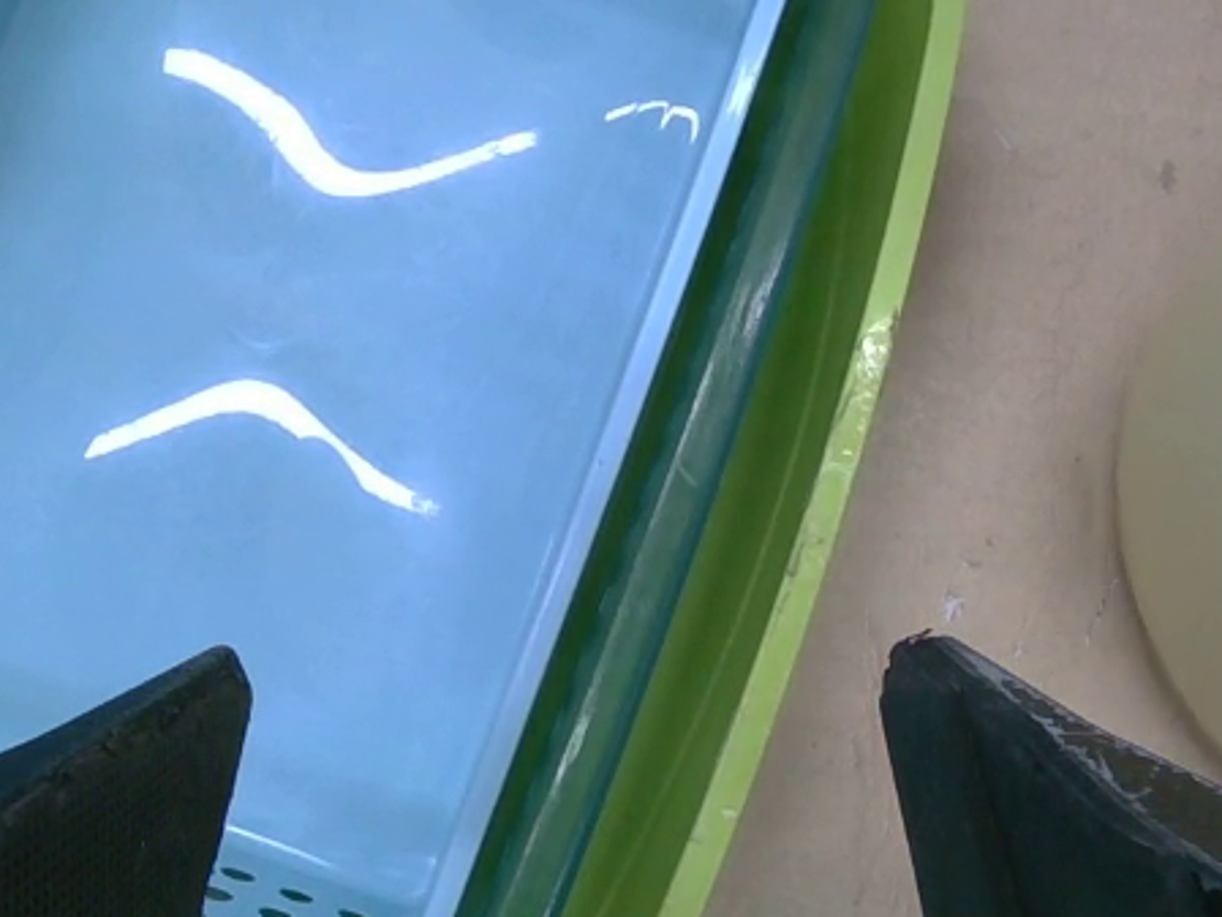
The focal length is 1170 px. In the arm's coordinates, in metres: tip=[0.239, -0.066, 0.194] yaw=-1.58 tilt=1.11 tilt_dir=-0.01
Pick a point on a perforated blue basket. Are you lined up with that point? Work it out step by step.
Perforated blue basket: pixel (88, 336)
Spot straight below the gripper: (603, 716)
Gap right in the picture ≈ -0.140 m
Gap up in the picture ≈ 0.103 m
Picture right, in the arm's axes = (cos(yaw), sin(yaw)) = (cos(-1.58), sin(-1.58)) = (-0.009, -1.000)
Picture up, in the arm's axes = (-sin(yaw), cos(yaw)) = (1.000, -0.009)
Move = gap right * picture right + gap up * picture up = -0.140 * (-0.009, -1.000) + 0.103 * (1.000, -0.009) = (0.104, 0.139) m
Target = tip + move = (0.239, -0.066) + (0.104, 0.139) = (0.343, 0.073) m
Length of the move = sqrt(0.104^2 + 0.139^2) = 0.174 m
Lined up (within 0.02 m)? 0.174 >= 0.02, so no
